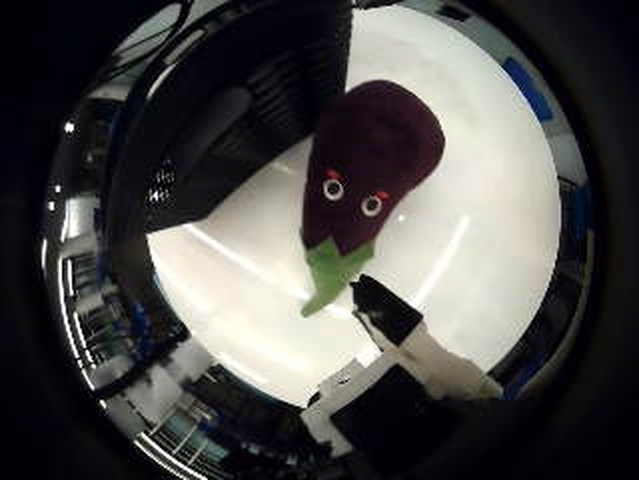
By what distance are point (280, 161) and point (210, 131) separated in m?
0.093

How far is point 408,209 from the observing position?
13.7cm

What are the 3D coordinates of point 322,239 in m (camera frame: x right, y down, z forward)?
(0.004, 0.001, 0.106)

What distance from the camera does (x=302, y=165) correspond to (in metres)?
0.152

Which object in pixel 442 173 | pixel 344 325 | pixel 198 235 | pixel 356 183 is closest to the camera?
pixel 356 183

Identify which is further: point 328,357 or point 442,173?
point 328,357

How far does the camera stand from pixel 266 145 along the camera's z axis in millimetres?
119

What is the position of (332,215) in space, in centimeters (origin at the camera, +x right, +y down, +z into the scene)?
(1.0, -1.5, 9.9)

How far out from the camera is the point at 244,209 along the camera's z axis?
170mm

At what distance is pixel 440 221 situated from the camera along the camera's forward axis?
0.131 m

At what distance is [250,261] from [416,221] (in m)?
0.195

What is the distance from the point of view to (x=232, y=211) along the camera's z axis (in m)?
0.174

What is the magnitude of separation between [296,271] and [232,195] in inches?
4.91

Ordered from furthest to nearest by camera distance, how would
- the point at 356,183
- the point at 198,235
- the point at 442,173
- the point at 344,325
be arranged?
the point at 198,235
the point at 344,325
the point at 442,173
the point at 356,183

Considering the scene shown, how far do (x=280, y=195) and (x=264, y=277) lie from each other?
10.0cm

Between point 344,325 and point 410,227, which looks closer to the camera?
point 410,227

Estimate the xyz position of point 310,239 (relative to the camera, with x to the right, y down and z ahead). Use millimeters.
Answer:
(-5, 2, 112)

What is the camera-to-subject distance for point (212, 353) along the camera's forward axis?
22.9 cm

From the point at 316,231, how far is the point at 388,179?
5.9cm

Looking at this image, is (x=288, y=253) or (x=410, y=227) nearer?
(x=410, y=227)

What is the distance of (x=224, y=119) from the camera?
67 mm

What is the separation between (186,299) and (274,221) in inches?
9.85

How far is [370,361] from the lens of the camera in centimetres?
16.6
